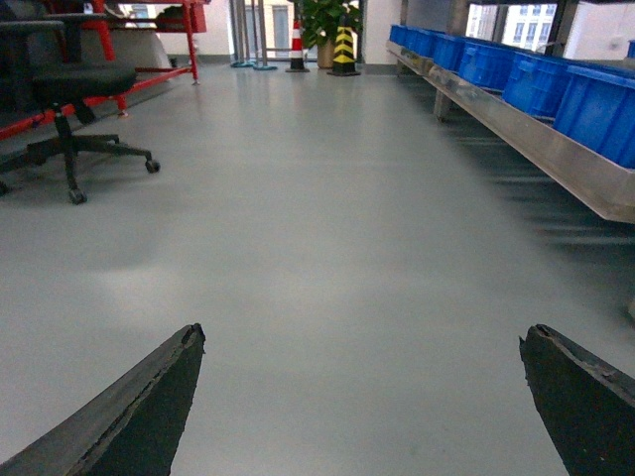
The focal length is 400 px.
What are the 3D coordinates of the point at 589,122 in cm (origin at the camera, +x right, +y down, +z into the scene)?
(62.7, -29.7, 94.0)

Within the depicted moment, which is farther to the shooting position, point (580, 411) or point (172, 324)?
point (172, 324)

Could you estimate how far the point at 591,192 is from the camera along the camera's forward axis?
2.852 ft

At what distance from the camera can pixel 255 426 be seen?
0.713m

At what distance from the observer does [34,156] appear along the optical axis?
5.329 ft

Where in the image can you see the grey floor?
(326, 247)

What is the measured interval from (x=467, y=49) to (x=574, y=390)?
1.927 m

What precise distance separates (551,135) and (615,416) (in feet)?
3.780

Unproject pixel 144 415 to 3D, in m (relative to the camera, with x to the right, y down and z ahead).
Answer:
(-0.035, 0.032, 0.076)

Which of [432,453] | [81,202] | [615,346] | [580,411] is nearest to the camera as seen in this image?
[580,411]

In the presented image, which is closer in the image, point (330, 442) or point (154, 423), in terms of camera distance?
point (154, 423)

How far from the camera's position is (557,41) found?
7.562 feet

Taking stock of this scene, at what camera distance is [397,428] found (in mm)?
709

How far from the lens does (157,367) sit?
0.270 feet

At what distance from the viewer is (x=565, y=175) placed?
96.7cm

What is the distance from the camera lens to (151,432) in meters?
0.079

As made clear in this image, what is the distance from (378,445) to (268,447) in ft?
0.619

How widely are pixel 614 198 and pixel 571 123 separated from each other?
0.298 meters
